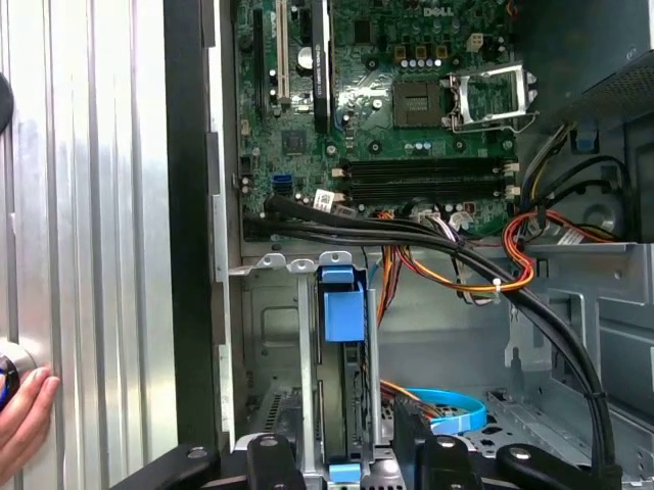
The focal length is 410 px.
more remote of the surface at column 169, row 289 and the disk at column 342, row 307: surface at column 169, row 289
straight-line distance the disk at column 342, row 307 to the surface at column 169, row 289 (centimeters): 21.7
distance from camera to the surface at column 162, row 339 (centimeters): 36.7
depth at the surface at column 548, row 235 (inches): 13.1
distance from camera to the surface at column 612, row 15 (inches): 9.6
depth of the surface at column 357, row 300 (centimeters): 21.5
